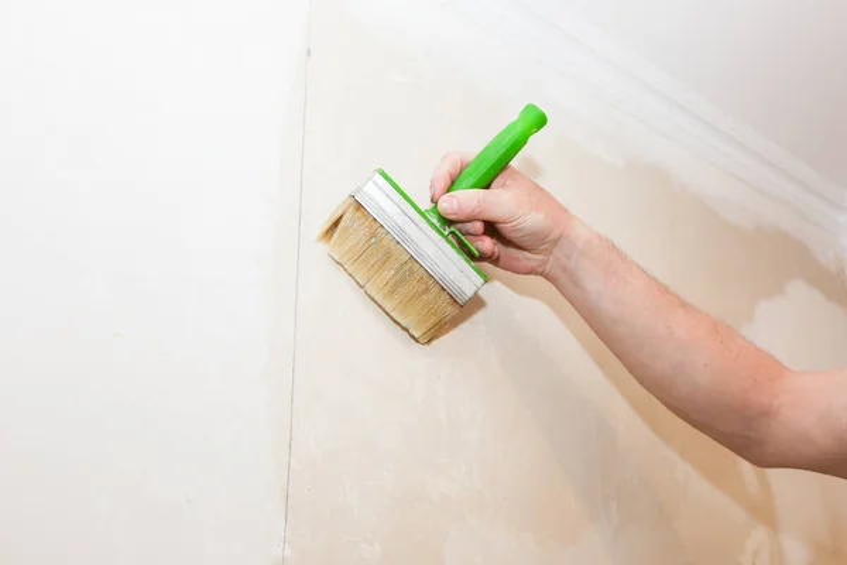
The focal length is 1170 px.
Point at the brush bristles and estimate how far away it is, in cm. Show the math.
Location: (388, 271)
Edges: (332, 215), (443, 329)
Apparent span = sqrt((443 - 332)^2 + (329 - 215)^2) = 159 px
Physical span: about 13.6 cm
Distance = focal length * physical span / apparent span = 1170 * 13.6 / 159 = 100.1 cm
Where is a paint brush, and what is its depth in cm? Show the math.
Location: (418, 240)
Edges: (370, 297), (537, 108)
Apparent span = sqrt((537 - 370)^2 + (297 - 108)^2) = 252 px
Physical span: about 21.3 cm
Distance = focal length * physical span / apparent span = 1170 * 21.3 / 252 = 98.9 cm
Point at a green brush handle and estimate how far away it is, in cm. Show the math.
Location: (496, 156)
Edges: (432, 219), (539, 109)
Apparent span = sqrt((539 - 432)^2 + (219 - 109)^2) = 153 px
Physical span: about 13.0 cm
Distance = focal length * physical span / apparent span = 1170 * 13.0 / 153 = 99.4 cm
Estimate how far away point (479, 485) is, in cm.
104.0
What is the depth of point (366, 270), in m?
1.00
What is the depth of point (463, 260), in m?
0.99
